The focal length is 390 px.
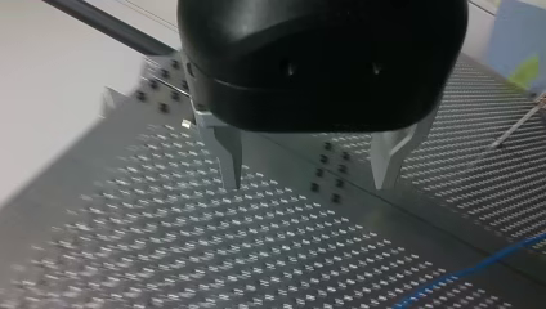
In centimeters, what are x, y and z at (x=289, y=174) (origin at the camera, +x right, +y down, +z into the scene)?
(1.5, 1.0, 49.1)

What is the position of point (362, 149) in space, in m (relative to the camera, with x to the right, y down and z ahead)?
(0.128, -0.025, 0.589)

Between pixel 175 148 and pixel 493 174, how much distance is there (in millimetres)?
567

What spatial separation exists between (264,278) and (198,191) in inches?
4.55

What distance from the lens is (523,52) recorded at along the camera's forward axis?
1305mm

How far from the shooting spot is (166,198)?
394mm

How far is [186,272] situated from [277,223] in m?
0.118

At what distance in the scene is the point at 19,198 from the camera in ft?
1.102

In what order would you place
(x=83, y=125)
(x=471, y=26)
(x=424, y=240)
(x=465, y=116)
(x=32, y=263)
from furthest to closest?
1. (x=471, y=26)
2. (x=465, y=116)
3. (x=424, y=240)
4. (x=83, y=125)
5. (x=32, y=263)

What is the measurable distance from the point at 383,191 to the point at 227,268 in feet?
0.877

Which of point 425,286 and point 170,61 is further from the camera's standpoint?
point 170,61

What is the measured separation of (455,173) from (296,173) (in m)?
0.312

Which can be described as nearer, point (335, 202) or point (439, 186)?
point (335, 202)

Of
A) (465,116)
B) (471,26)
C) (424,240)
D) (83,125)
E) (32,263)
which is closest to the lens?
(32,263)

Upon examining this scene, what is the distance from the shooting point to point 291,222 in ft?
1.452

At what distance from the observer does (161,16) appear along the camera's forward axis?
64.5 centimetres

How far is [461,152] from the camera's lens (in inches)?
27.86

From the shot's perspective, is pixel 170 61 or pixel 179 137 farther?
pixel 170 61

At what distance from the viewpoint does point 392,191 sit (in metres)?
0.552

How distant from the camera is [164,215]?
38.1 centimetres

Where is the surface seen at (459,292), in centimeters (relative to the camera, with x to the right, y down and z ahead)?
(21.9, 15.3, 47.5)

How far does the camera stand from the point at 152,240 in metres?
0.359

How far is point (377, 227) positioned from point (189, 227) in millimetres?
239
